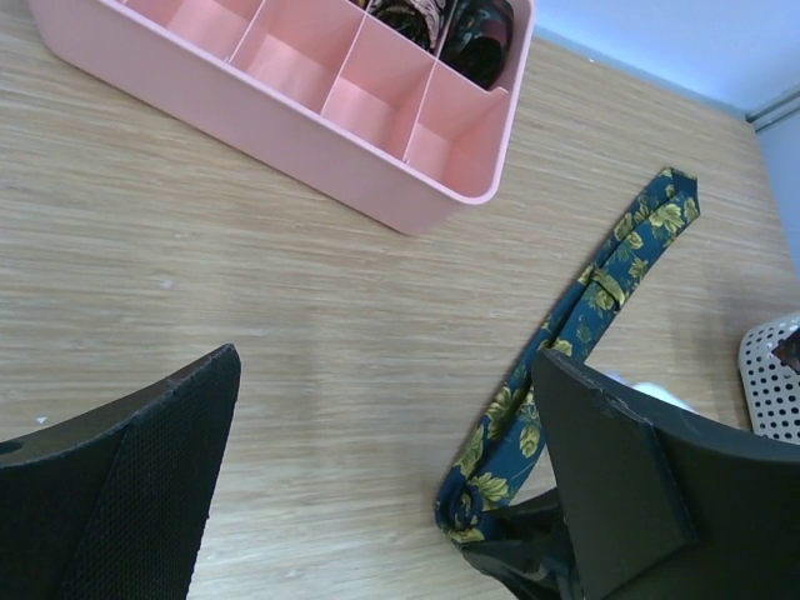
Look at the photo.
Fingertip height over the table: 7 inches
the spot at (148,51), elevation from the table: 2 inches
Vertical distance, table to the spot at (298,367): 0 inches
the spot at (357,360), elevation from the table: 0 inches
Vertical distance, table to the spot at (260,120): 2 inches
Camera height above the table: 12 inches
